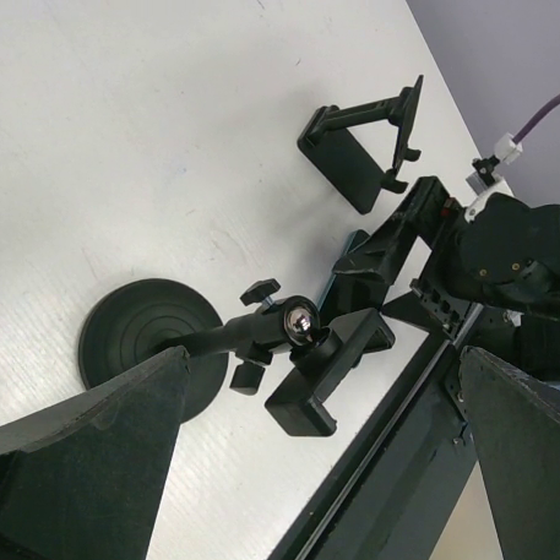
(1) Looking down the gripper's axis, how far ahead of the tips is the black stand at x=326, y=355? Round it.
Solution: It's 5 centimeters.
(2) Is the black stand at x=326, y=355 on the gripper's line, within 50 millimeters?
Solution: no
